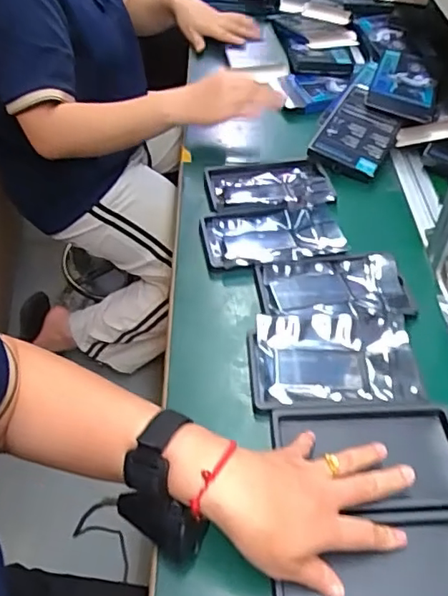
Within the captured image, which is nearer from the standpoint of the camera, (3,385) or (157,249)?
(3,385)

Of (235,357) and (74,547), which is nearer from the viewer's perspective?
(235,357)

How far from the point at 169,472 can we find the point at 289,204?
0.402 meters

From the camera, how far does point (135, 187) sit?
110.7 cm

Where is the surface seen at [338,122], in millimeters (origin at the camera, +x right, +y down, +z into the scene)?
(161, -246, 781)

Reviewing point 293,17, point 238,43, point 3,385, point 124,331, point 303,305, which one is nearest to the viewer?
point 3,385

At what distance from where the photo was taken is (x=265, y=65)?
93.2 centimetres

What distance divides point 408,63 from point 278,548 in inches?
29.53

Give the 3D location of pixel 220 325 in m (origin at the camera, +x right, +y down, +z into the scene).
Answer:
(-0.004, 0.028, 0.594)

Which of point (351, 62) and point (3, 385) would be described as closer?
point (3, 385)

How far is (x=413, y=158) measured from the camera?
0.785m

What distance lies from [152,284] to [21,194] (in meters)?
0.322

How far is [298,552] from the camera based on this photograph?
0.397 metres

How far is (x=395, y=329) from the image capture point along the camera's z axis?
1.891ft

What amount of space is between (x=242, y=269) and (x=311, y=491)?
281mm

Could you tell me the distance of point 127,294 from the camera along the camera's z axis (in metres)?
1.231

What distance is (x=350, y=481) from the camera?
1.455ft

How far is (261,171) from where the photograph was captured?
0.752 metres

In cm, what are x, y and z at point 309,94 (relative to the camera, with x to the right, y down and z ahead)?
(13.5, -32.2, 87.9)

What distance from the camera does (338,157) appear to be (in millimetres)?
752

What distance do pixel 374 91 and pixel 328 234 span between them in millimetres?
285

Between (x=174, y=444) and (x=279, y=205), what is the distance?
0.382m

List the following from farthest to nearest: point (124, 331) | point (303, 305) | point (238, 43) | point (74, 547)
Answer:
point (124, 331) → point (238, 43) → point (74, 547) → point (303, 305)
